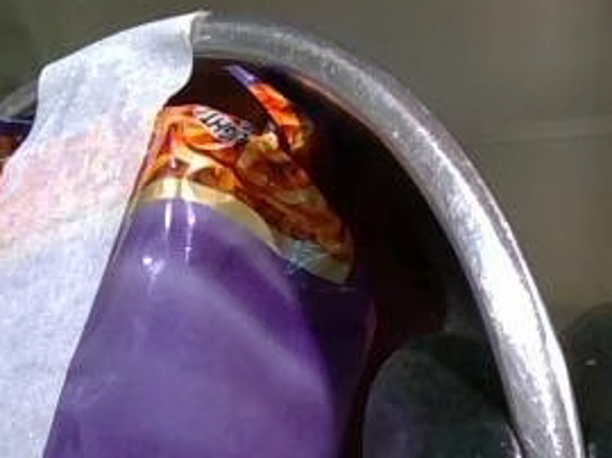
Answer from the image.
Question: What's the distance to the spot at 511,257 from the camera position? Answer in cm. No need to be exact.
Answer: 9

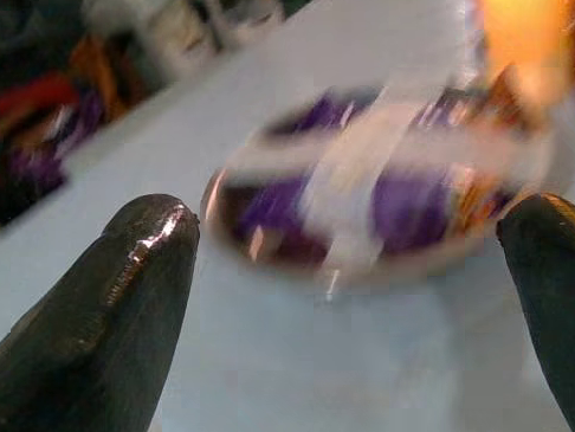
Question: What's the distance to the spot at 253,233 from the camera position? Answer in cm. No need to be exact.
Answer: 21

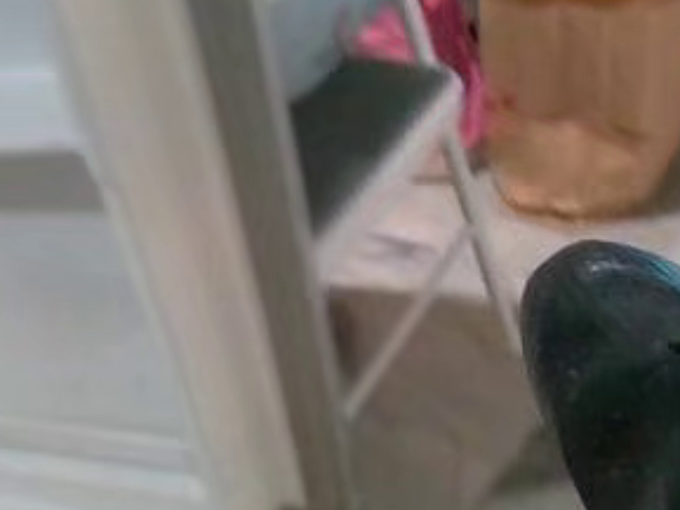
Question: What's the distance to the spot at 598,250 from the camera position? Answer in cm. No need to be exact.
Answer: 10

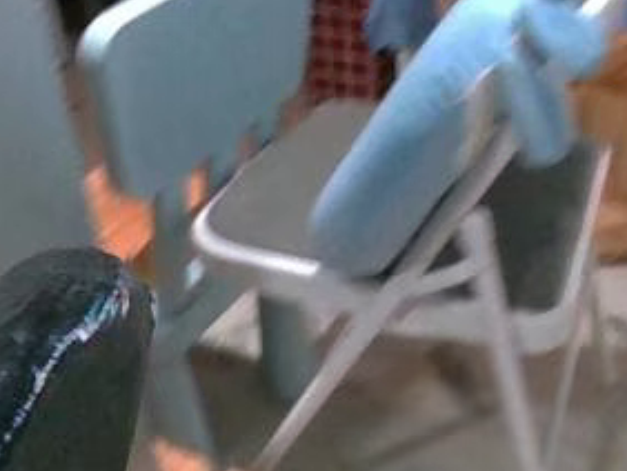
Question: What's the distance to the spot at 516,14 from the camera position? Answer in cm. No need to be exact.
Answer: 65

